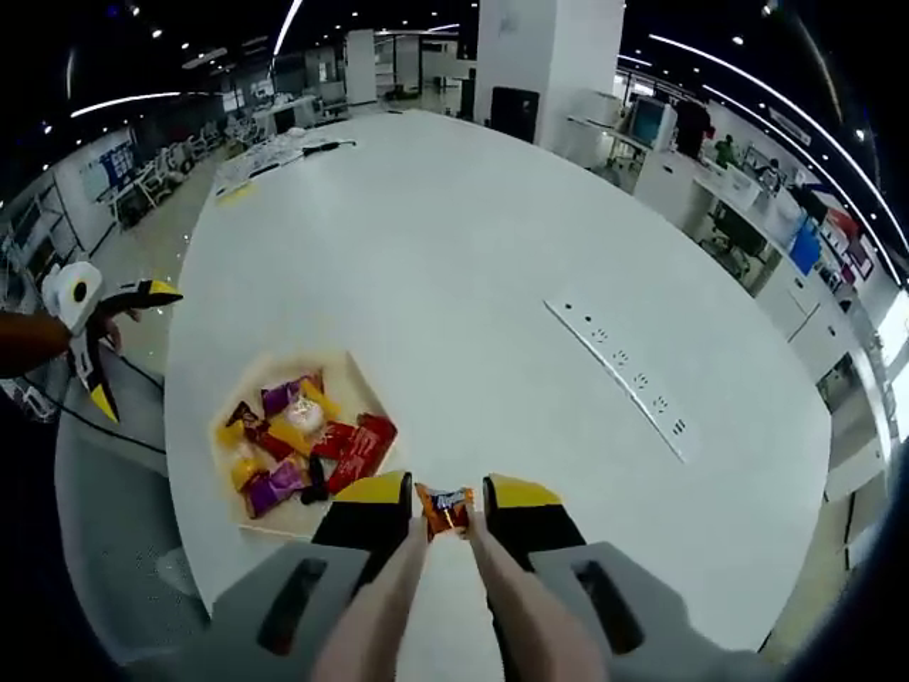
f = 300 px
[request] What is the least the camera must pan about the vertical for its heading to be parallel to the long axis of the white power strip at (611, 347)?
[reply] roughly 35°
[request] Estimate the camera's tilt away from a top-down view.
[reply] roughly 37°
